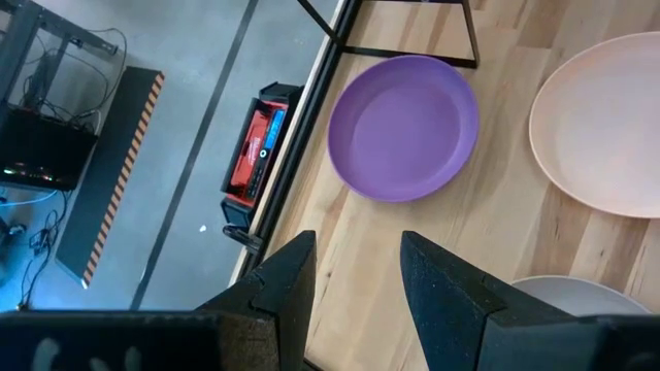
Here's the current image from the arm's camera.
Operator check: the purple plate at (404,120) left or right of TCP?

Pretty sure it's right.

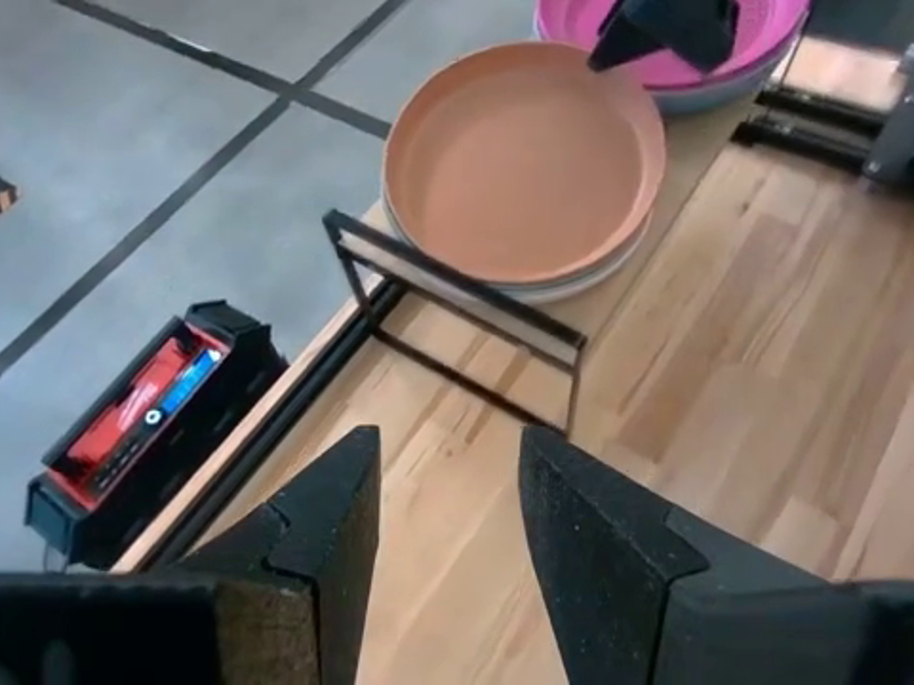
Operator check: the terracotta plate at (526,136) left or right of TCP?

Pretty sure it's right.

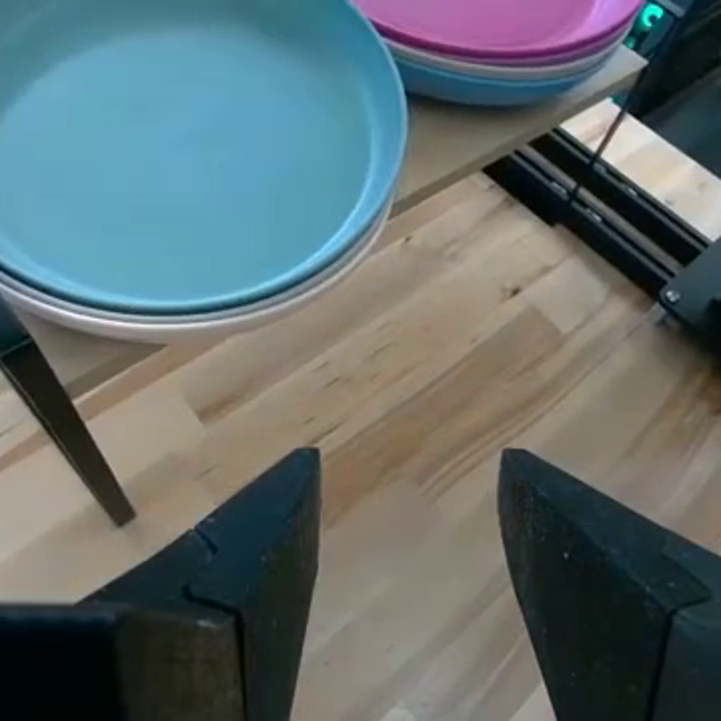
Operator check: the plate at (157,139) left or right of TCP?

Pretty sure it's left.

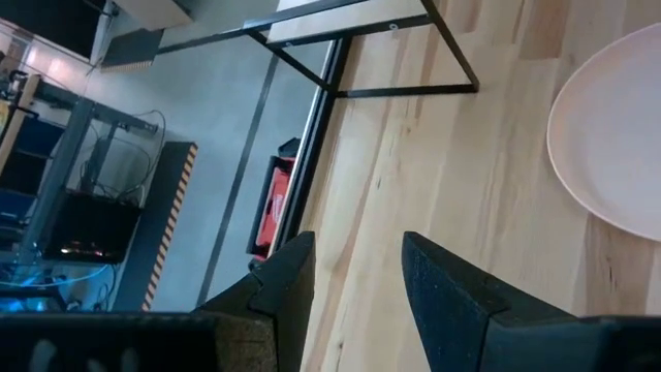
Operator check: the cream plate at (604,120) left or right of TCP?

Pretty sure it's right.

